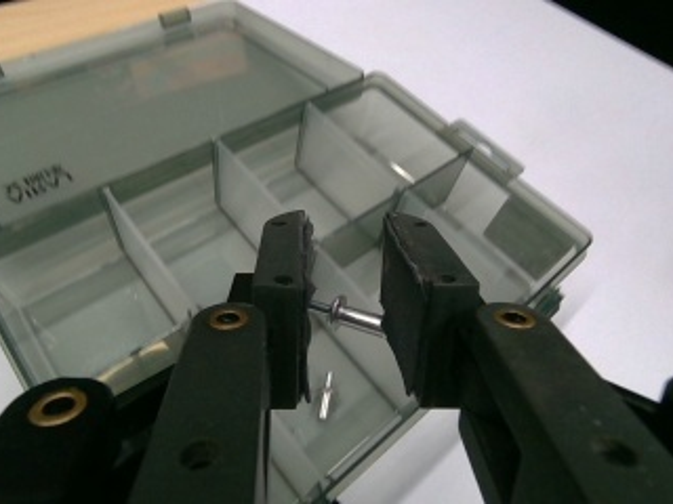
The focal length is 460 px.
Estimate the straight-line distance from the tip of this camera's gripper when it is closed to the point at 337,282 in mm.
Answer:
50

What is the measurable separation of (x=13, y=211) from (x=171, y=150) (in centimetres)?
7.7

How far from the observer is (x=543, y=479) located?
0.169 ft

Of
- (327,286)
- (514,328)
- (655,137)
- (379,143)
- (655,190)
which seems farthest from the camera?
(655,137)

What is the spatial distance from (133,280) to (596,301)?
0.215 m

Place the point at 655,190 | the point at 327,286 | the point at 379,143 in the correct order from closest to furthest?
the point at 327,286 < the point at 379,143 < the point at 655,190

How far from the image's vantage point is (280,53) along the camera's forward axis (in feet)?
0.907

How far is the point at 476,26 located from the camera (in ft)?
1.205

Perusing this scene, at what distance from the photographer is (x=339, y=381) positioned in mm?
180

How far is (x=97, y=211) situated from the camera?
0.561 ft

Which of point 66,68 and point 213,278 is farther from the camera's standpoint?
point 66,68

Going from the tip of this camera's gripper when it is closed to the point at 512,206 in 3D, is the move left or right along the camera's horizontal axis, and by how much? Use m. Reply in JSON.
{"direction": "right", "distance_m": 0.075}

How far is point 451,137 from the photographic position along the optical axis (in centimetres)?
21.9

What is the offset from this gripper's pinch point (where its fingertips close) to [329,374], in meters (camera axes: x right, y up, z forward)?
(-0.007, -0.041, 0.066)

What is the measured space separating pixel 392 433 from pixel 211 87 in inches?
8.51

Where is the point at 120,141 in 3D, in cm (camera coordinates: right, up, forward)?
(-11.0, 5.6, 22.7)

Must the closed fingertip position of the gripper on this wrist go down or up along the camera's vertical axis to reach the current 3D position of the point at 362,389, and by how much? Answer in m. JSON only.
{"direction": "down", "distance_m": 0.046}

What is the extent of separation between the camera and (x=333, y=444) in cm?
16.6

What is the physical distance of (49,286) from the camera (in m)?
0.178

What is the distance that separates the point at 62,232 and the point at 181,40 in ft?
0.561

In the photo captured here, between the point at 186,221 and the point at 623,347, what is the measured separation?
209 mm

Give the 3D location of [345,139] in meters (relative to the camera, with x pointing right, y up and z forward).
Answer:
(0.004, 0.049, 0.201)

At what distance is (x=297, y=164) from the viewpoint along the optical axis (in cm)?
23.8

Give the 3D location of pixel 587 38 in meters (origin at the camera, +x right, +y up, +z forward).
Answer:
(0.208, 0.177, 0.387)

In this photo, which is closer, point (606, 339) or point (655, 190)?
point (606, 339)

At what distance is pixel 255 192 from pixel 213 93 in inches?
4.31

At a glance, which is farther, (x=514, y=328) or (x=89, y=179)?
(x=89, y=179)
